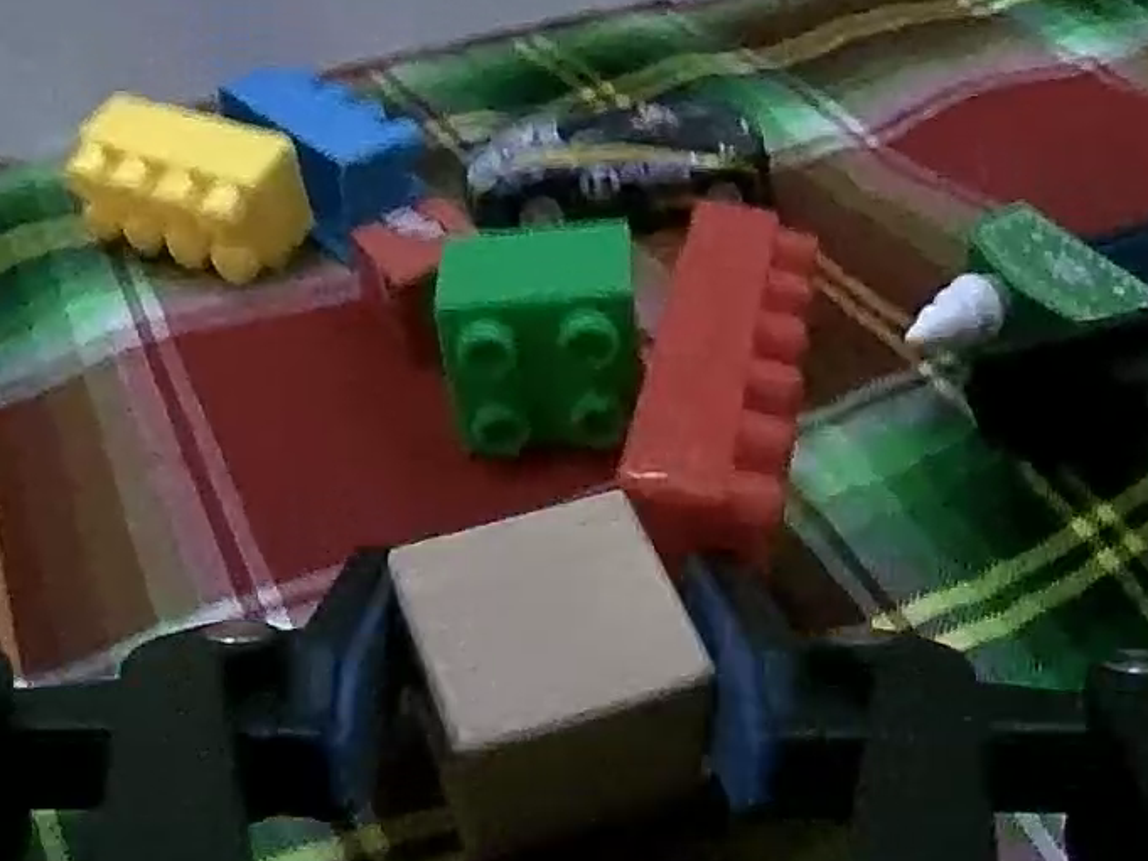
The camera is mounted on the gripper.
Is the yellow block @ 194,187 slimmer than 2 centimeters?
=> no
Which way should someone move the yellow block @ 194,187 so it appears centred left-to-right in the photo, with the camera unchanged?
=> right
